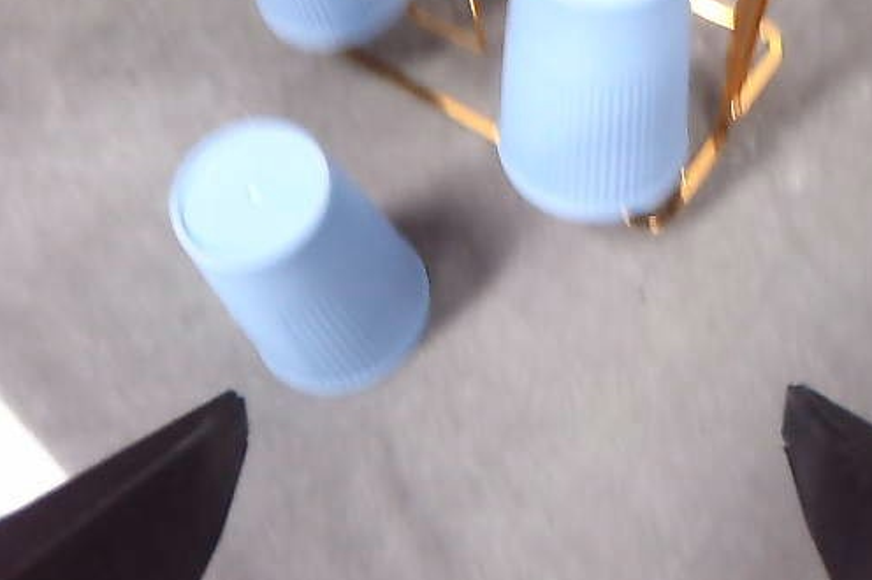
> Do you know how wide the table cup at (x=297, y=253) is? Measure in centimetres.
6.5 centimetres
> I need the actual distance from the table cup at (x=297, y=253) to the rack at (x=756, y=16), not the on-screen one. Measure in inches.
7.7 inches
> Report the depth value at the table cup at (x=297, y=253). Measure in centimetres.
26.8 centimetres
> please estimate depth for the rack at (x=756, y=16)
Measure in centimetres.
30.9 centimetres
